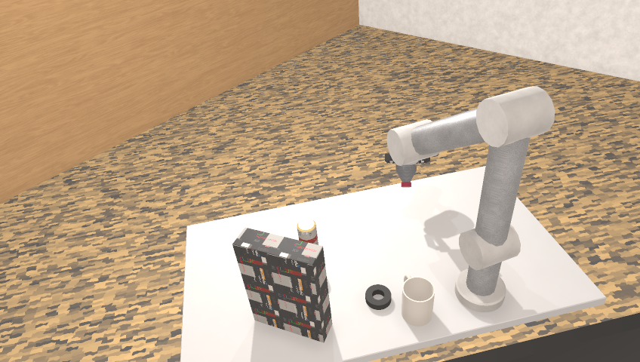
### Guess how far the mug at column 417, row 292 is from the lens. Use inches.
44.8

### Please compare the spot at pixel column 451, row 146 and the spot at pixel column 503, row 284 and say which is nearer to the camera.
spot at pixel column 451, row 146

### Quick one: depth of the box at column 285, row 282 (inches)?
39.3

